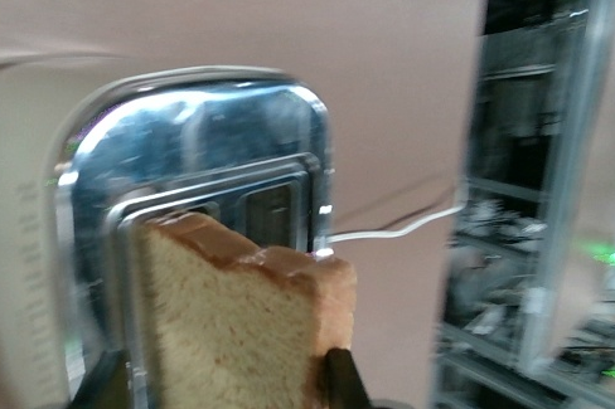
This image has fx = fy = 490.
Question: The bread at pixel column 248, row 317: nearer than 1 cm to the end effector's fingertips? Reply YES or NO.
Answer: NO.

